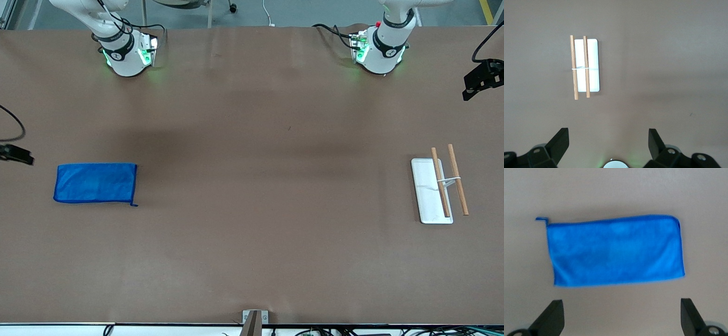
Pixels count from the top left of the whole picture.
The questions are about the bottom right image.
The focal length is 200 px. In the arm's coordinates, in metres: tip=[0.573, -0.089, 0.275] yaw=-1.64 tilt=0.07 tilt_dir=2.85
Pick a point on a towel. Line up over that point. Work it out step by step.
Towel: at (616, 252)
Spot straight below the gripper: (631, 235)
Gap right in the picture ≈ -0.033 m
Gap up in the picture ≈ -0.039 m
Picture right, in the arm's axes = (cos(yaw), sin(yaw)) = (cos(-1.64), sin(-1.64)) = (-0.069, -0.998)
Picture up, in the arm's axes = (-sin(yaw), cos(yaw)) = (0.998, -0.069)
Move = gap right × picture right + gap up × picture up = -0.033 × (-0.069, -0.998) + (-0.039) × (0.998, -0.069) = (-0.037, 0.036) m
New position = tip + move = (0.573, -0.089) + (-0.037, 0.036) = (0.536, -0.053) m
Length of the move = √((-0.037)² + 0.036²) = 0.052 m
Lined up already (within 0.02 m)? 0.052 ≥ 0.02, so no
